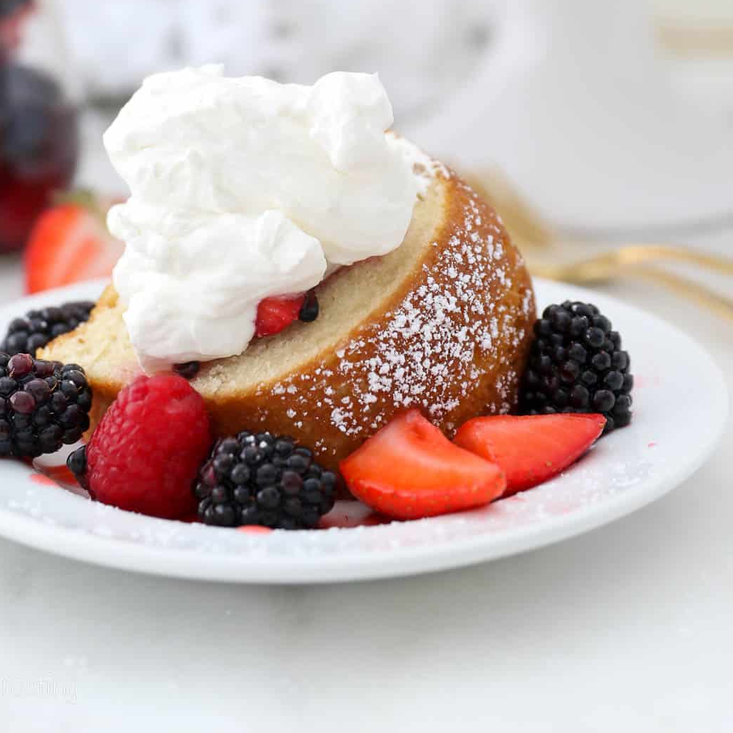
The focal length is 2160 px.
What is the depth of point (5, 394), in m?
0.424
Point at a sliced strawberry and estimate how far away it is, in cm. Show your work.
Pixel: (419, 471)
Opposite edges: (344, 461), (505, 484)
Span in pixels = √((505 - 344)² + (484 - 461)²) = 163 px
Real span ≈ 3.0 cm
Distance from the camera = focal length × real span / span in pixels = 2160 × 3.0 / 163 = 39.8 cm
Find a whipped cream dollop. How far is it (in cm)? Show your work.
Pixel: (246, 200)
Opposite edges: (119, 292), (389, 101)
Span in pixels = √((389 - 119)² + (292 - 101)²) = 331 px
Real span ≈ 6.6 cm
Distance from the camera = focal length × real span / span in pixels = 2160 × 6.6 / 331 = 43.1 cm
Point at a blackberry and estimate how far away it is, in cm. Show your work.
Pixel: (263, 484)
Opposite edges: (196, 478), (333, 489)
Span in pixels = √((333 - 196)² + (489 - 478)²) = 137 px
Real span ≈ 2.6 cm
Distance from the camera = focal length × real span / span in pixels = 2160 × 2.6 / 137 = 41.0 cm
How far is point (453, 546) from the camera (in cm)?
37.5
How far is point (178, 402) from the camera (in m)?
0.414
